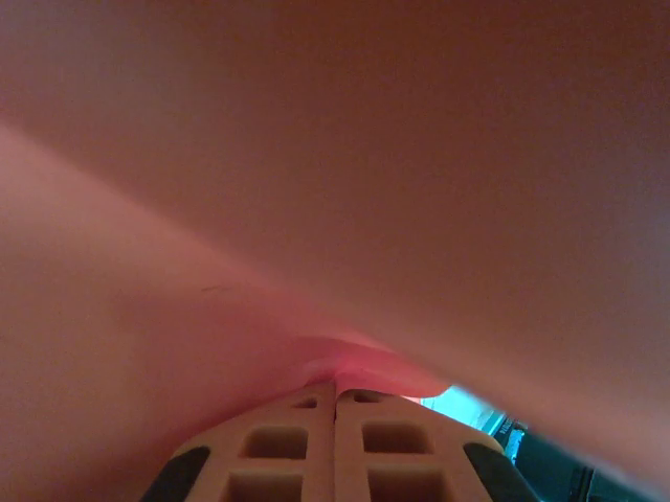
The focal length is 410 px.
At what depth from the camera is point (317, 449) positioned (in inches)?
2.50

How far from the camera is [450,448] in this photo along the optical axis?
0.062m

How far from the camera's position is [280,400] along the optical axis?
0.263 feet

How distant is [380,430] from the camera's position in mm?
72

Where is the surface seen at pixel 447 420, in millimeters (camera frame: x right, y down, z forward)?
(20, 30, 71)

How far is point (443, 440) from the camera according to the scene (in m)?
0.065

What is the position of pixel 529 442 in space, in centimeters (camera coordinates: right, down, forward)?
(19.3, 19.0, 39.3)

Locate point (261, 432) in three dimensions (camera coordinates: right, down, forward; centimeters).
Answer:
(-1.2, 3.2, 7.1)

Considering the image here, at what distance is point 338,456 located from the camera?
61 millimetres

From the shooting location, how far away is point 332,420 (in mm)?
72

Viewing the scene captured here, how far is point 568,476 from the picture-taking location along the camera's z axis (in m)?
0.363

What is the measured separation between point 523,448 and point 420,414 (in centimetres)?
39.6

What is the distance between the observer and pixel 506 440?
1.289ft
